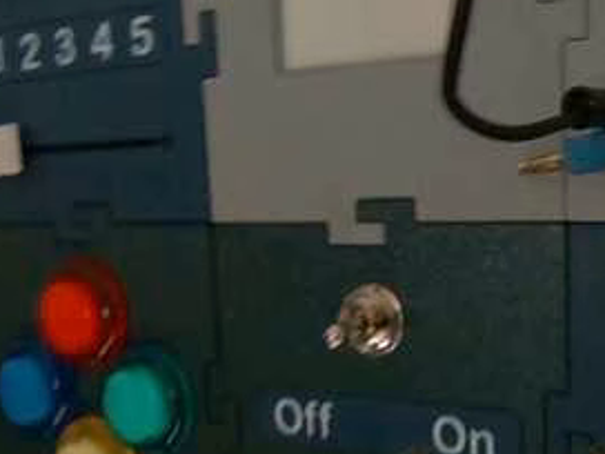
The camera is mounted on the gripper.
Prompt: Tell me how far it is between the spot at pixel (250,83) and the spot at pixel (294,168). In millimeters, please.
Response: 24mm

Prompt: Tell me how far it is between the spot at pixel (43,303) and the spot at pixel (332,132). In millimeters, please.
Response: 108mm

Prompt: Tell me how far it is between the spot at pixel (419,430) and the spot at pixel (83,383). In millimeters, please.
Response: 115mm

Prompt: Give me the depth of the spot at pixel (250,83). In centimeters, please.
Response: 24.3cm

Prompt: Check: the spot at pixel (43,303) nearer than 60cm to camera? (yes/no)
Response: Yes

